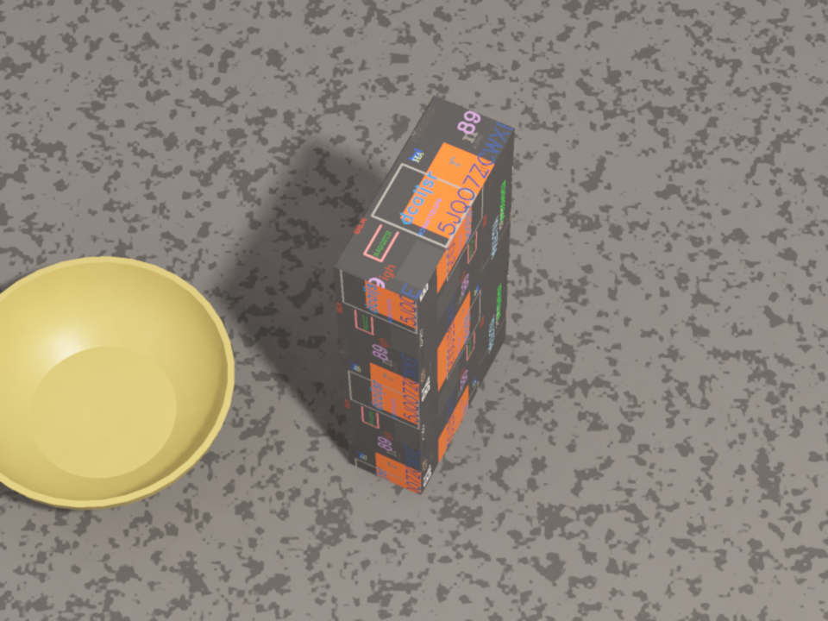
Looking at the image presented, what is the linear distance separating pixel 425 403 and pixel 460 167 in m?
0.11

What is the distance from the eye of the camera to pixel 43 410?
3.603 ft

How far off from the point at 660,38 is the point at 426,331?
30.4 cm

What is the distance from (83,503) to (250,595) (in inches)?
3.33

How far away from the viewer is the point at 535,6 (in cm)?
120.9

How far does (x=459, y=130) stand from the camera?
95.9 centimetres

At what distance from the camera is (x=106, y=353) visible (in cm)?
111.2

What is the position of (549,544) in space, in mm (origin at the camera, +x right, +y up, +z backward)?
(60, -104, -1068)

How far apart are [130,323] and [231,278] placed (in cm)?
5.5

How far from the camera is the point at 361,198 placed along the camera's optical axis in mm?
1156

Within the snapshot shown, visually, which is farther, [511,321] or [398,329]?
[511,321]

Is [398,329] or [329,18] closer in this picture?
[398,329]

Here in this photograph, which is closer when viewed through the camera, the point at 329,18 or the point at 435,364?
the point at 435,364

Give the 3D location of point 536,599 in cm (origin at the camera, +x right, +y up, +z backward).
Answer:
(5.4, -12.7, -105.5)

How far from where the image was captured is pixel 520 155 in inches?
45.92

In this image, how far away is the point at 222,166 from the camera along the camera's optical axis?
1165mm

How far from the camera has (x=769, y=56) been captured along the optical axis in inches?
46.95
